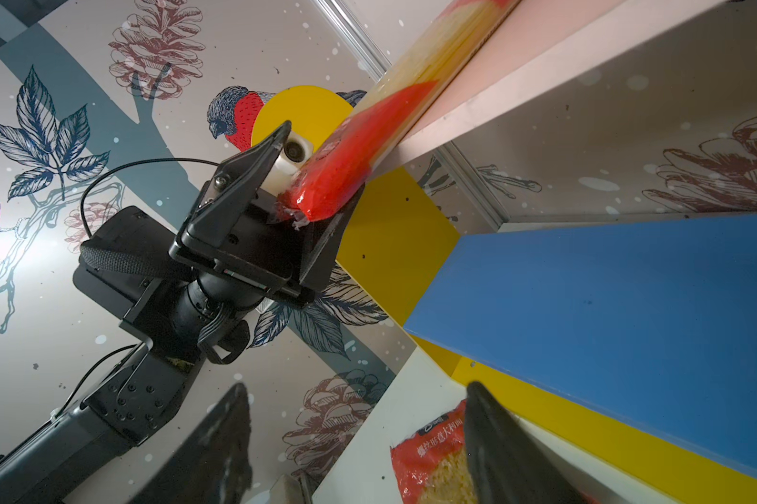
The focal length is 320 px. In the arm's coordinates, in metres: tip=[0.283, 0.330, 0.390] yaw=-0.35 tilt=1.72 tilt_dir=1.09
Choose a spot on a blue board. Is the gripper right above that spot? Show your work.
Blue board: pixel (656, 320)
Spot straight below the gripper: below the image
Error right in the image ≈ 0.145 m
Error up in the image ≈ 0.167 m
Image right, in the arm's axes = (cos(yaw), sin(yaw)) = (cos(-0.35), sin(-0.35)) = (0.939, -0.343)
Image up, in the arm's axes = (-sin(yaw), cos(yaw)) = (0.343, 0.939)
Move = error right · image right + error up · image up = 0.145 · (0.939, -0.343) + 0.167 · (0.343, 0.939) = (0.193, 0.107) m
Goal = tip + move = (0.283, 0.330) + (0.193, 0.107) = (0.476, 0.437) m
Length of the move = √(0.193² + 0.107²) = 0.221 m
Lined up (within 0.02 m)? 0.221 ≥ 0.02, so no
